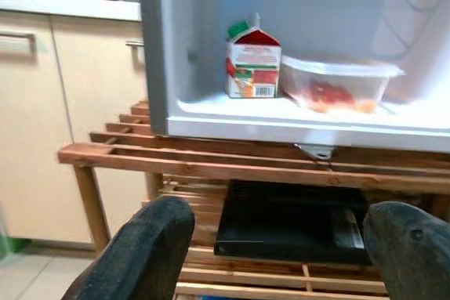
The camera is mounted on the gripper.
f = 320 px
need width of the small carton
~2.9 in
Looking at this photo, what's the depth of the small carton?
~17.3 in
